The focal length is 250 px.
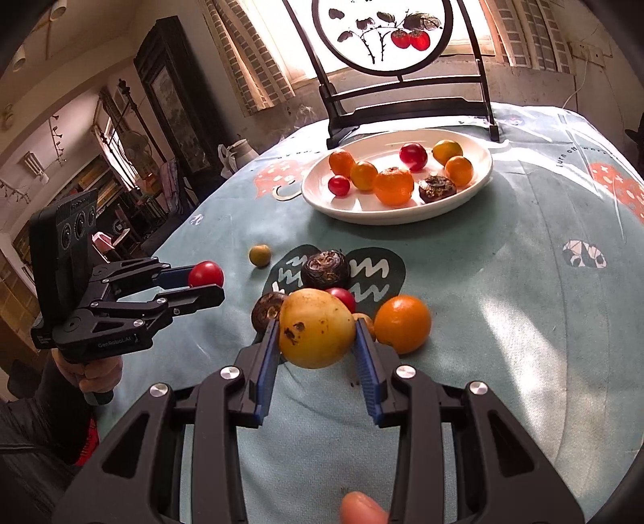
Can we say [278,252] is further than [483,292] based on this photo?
Yes

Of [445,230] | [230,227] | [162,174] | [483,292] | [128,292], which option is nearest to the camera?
[483,292]

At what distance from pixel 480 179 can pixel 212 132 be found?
5.483 feet

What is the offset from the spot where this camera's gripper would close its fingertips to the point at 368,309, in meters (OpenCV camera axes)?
(0.039, 0.001, 0.065)

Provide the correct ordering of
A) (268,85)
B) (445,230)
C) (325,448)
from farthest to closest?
(268,85) → (445,230) → (325,448)

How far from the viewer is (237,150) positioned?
1026mm

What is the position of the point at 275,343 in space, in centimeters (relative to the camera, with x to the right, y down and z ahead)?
(-1.8, 3.4, 10.1)

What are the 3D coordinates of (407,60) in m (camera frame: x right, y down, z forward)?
(0.170, -0.386, 0.333)

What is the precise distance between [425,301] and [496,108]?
0.560m

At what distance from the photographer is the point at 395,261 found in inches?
8.37

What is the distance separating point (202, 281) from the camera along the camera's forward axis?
0.178 meters

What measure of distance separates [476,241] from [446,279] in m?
0.052

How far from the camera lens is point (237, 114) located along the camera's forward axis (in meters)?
1.361

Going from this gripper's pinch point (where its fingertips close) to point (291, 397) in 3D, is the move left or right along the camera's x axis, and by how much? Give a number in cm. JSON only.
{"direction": "left", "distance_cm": 2.1}

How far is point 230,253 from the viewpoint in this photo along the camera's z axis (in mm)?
335

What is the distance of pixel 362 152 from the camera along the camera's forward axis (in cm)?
38.6

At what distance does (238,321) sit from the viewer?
0.236 meters

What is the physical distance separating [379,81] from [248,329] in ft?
3.746

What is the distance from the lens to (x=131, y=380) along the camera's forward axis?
0.738ft

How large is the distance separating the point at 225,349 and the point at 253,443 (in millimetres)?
99

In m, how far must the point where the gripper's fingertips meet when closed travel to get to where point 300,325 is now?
0.032

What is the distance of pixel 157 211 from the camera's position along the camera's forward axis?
2697 mm

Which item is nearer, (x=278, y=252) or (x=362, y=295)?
(x=362, y=295)

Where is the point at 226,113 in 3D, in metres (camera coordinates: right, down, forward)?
(-0.629, -1.017, 1.387)

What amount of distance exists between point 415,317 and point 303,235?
186 mm

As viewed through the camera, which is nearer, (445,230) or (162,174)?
(445,230)

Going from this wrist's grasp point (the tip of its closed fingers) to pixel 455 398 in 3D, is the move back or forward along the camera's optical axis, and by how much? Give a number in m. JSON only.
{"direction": "back", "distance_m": 0.064}
